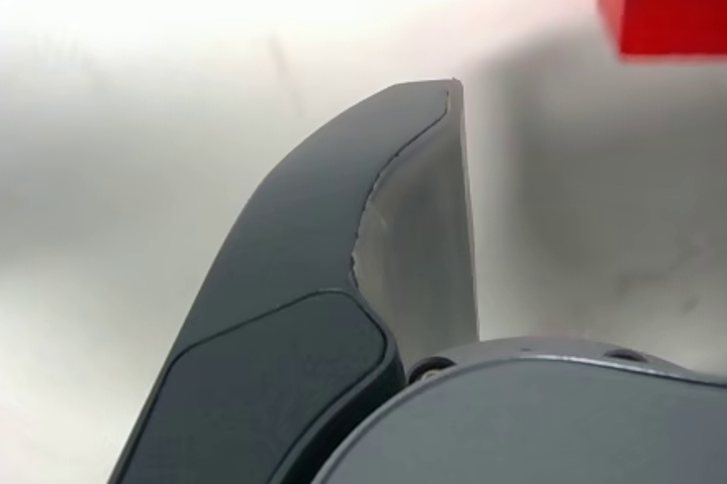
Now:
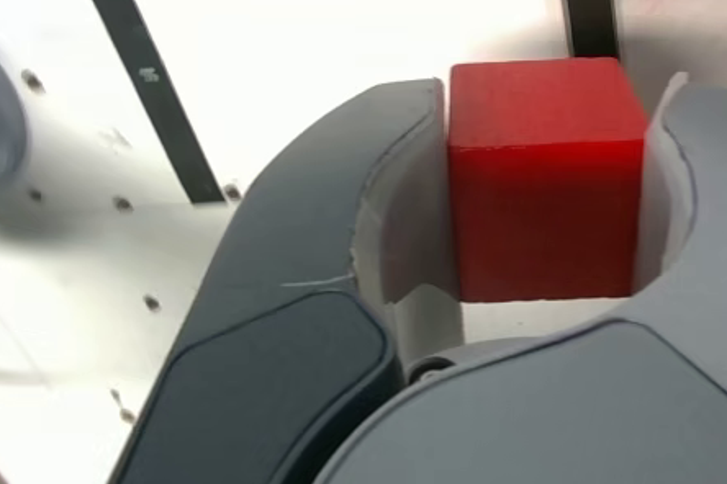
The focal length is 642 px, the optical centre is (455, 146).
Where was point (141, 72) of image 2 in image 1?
out of view
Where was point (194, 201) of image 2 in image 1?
out of view
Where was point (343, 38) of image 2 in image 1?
out of view
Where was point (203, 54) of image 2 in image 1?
out of view
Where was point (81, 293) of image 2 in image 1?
out of view
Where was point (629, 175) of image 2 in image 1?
moved
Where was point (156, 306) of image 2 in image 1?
out of view
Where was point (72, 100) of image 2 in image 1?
out of view
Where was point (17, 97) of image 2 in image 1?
out of view
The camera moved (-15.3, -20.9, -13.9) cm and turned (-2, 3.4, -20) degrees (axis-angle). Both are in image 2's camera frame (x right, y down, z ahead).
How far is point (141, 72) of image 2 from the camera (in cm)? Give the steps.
Match in image 1: out of view, so can't triangulate
Estimated depth ≈ 27.7 cm
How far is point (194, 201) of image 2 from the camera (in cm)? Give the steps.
Match in image 1: out of view, so can't triangulate
Estimated depth ≈ 30.9 cm
